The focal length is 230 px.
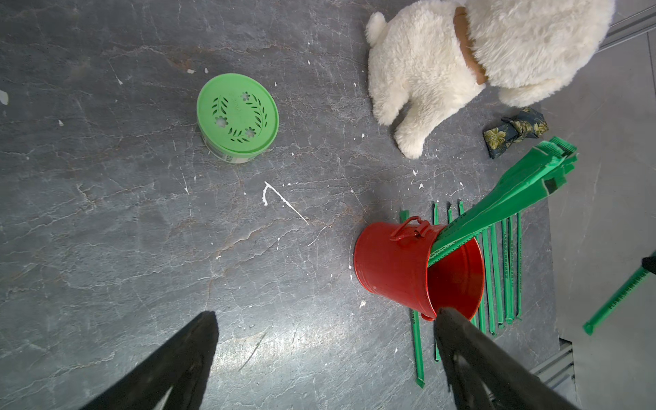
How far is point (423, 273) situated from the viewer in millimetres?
205

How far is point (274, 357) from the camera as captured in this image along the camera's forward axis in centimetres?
24.5

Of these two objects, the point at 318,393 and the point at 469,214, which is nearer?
the point at 469,214

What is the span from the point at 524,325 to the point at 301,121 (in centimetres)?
62.3

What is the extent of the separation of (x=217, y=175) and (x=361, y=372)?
28.5 centimetres

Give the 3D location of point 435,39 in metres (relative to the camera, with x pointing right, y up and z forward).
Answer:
(0.123, 0.166, 0.260)

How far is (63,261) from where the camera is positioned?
177mm

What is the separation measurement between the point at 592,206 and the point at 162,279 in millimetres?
929

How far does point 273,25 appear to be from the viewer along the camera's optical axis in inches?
10.76

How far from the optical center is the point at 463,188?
0.432 meters

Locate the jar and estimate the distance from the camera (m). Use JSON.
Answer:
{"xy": [237, 117], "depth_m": 0.198}

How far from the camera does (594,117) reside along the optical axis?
0.604m

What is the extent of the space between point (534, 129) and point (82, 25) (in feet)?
2.431

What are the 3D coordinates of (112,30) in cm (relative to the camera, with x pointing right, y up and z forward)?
(-18.9, 13.6, 20.1)

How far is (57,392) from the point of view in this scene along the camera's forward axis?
17.0cm

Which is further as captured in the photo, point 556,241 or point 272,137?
point 556,241

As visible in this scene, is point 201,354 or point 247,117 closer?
point 201,354

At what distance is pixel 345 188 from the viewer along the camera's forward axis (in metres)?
0.305
